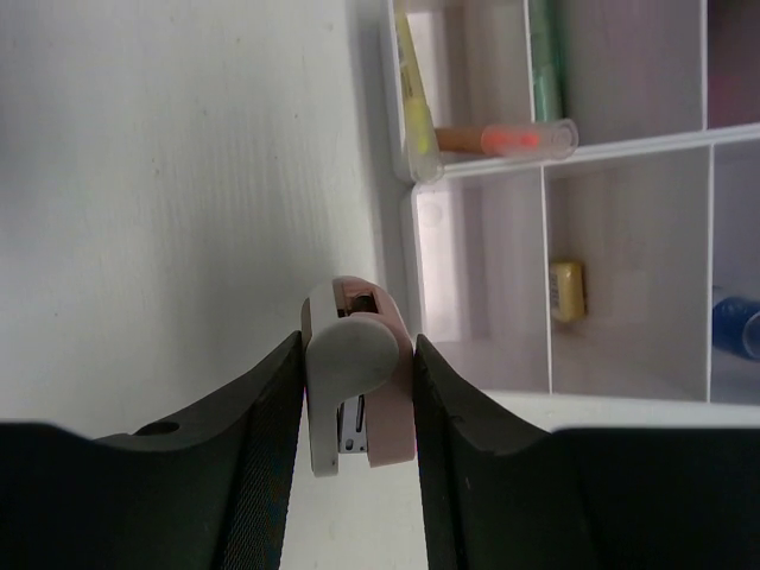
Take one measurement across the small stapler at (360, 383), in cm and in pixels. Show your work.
Physical size: about 5.4 cm
Opposite edges: (353, 277), (365, 451)
Size in pixels = sqrt((365 - 353)^2 + (451 - 277)^2) = 174 px
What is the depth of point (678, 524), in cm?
3.0
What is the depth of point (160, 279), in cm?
26.6
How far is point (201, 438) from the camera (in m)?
0.07
